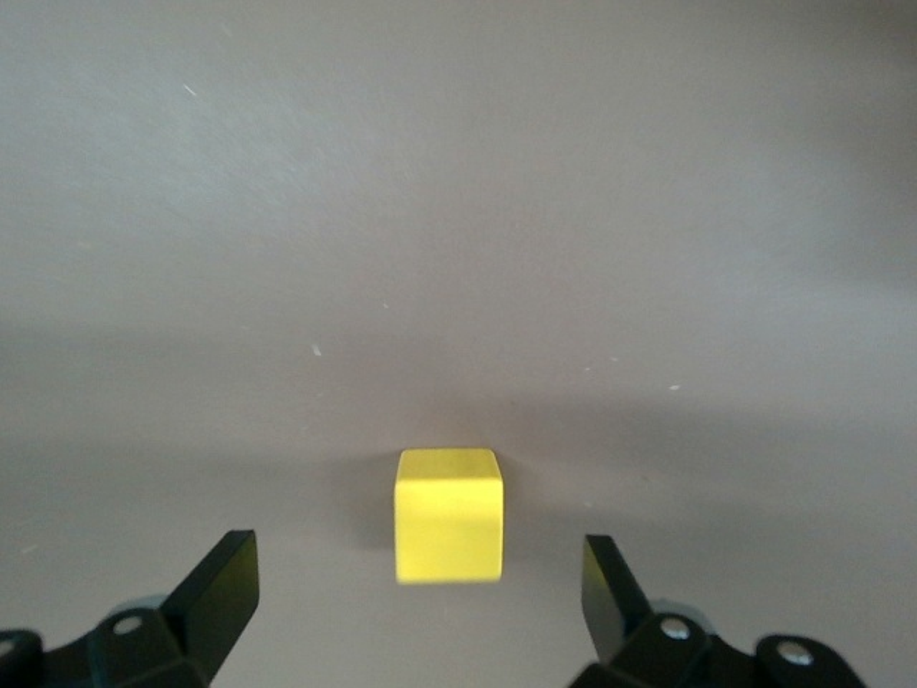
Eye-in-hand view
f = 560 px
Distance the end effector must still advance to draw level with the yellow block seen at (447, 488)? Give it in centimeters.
The yellow block seen at (447, 488) is 7.8 centimeters ahead.

